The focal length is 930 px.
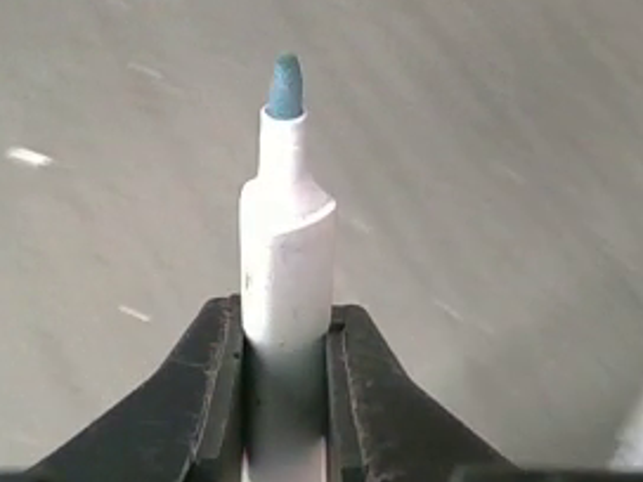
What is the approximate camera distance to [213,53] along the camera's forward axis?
35.3cm

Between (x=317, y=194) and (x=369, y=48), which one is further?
(x=369, y=48)

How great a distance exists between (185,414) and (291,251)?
3.1 centimetres

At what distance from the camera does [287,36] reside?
0.347 meters

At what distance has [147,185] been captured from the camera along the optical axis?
0.348 metres

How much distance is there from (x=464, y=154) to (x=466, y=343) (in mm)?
65

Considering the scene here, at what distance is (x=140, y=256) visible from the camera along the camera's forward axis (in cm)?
34.3

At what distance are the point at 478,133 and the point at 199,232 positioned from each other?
10.6 centimetres

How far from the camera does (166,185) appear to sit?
0.346m

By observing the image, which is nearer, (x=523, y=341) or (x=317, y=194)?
(x=317, y=194)

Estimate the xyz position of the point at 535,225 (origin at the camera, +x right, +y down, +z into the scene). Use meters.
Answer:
(0.071, -0.005, 0.312)

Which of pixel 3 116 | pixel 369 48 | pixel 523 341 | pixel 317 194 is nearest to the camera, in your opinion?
pixel 317 194

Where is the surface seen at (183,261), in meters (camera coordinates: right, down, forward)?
(-0.051, 0.007, 0.339)

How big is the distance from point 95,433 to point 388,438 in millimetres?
28

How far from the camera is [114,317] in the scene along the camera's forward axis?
1.116 feet

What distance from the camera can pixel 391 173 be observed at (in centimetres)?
32.7

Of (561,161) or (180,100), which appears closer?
(561,161)

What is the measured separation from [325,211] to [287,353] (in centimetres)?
2.1

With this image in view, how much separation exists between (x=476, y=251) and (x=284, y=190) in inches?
8.05

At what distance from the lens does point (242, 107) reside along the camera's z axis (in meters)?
0.346

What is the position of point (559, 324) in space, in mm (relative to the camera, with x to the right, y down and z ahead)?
(77, 27, 304)

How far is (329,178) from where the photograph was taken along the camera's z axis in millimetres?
332

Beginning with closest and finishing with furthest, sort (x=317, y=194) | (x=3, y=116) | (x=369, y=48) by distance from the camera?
(x=317, y=194) < (x=369, y=48) < (x=3, y=116)
